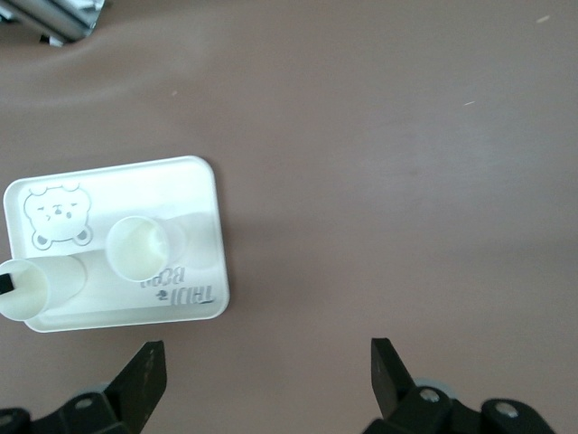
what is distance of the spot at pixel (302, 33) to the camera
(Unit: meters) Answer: 0.45 m
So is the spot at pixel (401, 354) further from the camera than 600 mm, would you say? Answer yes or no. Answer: No
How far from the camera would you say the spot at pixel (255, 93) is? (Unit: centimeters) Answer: 46 cm
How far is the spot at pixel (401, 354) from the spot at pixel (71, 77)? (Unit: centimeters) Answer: 59 cm
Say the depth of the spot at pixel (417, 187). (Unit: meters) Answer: 0.44 m
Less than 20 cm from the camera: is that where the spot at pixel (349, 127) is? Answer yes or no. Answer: No
